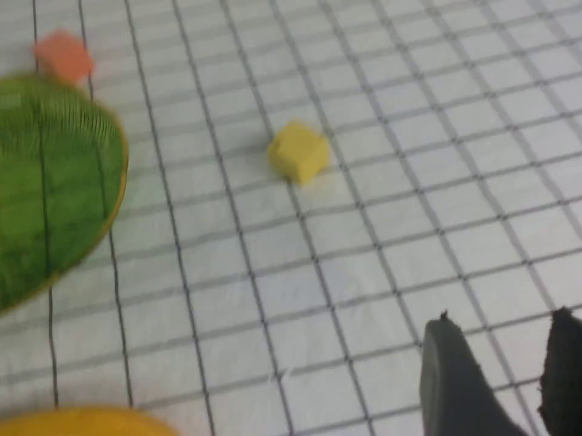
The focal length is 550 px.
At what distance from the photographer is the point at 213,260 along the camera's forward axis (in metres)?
0.42

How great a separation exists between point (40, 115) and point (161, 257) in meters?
0.19

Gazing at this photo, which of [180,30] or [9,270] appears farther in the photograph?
[180,30]

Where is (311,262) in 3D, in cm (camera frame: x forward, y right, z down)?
(41.3, 1.5, 3.4)

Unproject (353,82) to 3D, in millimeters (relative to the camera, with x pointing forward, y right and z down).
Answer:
(511, 57, -126)

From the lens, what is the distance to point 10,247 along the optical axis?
0.44m

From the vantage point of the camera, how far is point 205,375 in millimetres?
372

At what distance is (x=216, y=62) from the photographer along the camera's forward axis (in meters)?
0.54

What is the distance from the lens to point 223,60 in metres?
0.54

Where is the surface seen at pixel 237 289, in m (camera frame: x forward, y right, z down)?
(0.405, -0.040, 0.053)

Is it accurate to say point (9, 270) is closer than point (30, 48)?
Yes

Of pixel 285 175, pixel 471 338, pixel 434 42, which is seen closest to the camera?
pixel 471 338

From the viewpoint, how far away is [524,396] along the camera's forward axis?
13.91 inches

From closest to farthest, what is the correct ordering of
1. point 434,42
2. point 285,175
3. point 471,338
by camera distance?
1. point 471,338
2. point 285,175
3. point 434,42

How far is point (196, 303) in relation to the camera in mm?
401

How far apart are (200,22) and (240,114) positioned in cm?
13.7

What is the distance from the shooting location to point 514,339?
372 mm

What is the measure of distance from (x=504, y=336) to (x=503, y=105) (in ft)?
0.69

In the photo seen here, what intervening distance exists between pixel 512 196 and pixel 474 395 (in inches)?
14.81

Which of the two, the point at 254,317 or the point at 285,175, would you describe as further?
the point at 285,175

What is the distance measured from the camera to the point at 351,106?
0.49 m

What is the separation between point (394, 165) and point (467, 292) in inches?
4.81

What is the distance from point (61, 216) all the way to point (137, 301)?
0.351 feet
